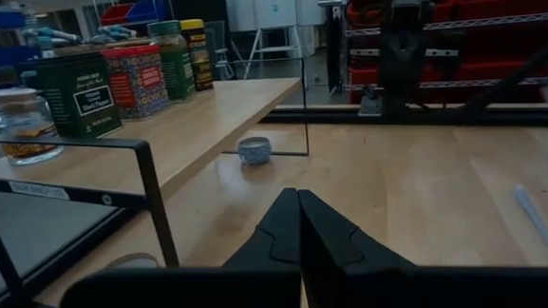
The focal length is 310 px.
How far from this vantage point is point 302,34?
15.166ft

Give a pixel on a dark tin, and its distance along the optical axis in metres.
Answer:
[78,93], 0.286 metres

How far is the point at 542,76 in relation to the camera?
1677 millimetres

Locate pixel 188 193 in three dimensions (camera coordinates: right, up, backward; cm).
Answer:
(-13.8, -6.4, -49.7)

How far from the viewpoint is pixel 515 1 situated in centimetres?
153.5

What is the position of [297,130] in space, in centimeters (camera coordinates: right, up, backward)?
(5.6, 5.6, -73.2)

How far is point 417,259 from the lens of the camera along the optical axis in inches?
12.71

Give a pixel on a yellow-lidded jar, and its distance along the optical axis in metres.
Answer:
(196, 50), 0.467 metres

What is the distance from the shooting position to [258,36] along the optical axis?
15.381ft

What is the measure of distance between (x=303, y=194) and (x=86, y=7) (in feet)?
20.207

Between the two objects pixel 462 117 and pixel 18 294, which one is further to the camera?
pixel 462 117

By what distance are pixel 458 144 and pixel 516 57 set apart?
5.255 ft

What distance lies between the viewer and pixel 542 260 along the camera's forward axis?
0.306 metres

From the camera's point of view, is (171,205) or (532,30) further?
(532,30)

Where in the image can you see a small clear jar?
(24, 125)

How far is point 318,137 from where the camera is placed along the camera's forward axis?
2.221 ft

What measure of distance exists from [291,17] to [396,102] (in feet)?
13.925

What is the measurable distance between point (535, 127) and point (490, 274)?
0.766 metres

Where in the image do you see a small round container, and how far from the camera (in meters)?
[255,150], 0.568 meters

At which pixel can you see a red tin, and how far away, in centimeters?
(137, 78), 34.6 centimeters

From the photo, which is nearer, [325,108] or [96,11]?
[325,108]

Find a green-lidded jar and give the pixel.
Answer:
(171, 58)

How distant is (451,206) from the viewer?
40.0 cm
